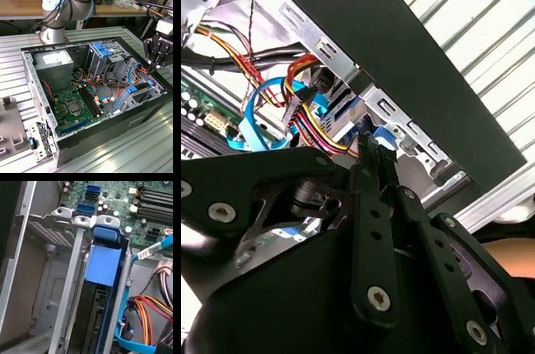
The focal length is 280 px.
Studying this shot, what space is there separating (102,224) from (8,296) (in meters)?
0.084

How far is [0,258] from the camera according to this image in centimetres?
19.5

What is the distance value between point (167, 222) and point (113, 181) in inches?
3.26

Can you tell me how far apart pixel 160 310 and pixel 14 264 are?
0.160 metres

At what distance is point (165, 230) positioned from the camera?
333mm

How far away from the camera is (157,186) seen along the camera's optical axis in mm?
347

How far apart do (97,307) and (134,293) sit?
0.152 metres

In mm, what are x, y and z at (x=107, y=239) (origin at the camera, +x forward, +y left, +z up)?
(201, -14, 20)

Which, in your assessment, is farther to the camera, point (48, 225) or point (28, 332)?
point (28, 332)

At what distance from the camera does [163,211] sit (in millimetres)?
339

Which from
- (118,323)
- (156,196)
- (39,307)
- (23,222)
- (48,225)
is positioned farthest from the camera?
(39,307)

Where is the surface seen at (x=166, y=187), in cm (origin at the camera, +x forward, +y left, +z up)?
(34.7, -9.5, 9.5)

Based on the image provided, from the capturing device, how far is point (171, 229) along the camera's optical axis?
13.09 inches

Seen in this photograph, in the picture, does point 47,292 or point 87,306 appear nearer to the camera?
point 87,306

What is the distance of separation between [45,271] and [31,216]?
0.156 metres

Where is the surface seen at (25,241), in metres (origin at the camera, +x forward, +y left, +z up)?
(0.277, 0.059, 0.026)

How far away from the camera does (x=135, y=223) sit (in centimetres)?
34.6

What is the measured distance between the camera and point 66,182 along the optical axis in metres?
0.353

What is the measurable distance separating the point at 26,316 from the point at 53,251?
3.65 inches

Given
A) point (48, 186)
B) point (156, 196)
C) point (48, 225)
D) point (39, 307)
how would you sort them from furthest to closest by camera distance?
1. point (39, 307)
2. point (156, 196)
3. point (48, 186)
4. point (48, 225)

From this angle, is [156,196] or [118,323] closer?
[118,323]

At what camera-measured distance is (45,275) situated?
0.365 metres

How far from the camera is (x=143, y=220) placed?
0.335 metres
